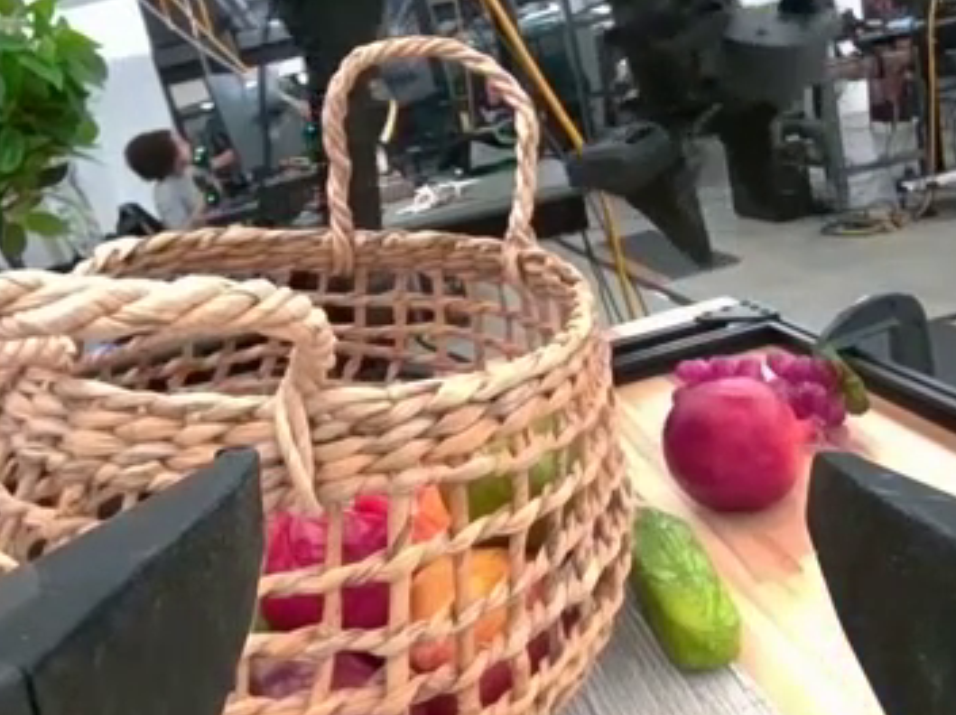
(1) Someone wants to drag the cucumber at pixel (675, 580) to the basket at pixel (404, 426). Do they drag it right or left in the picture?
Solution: Left
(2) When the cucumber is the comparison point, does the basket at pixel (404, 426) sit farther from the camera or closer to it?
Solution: Closer
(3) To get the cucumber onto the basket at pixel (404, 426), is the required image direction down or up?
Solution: Up
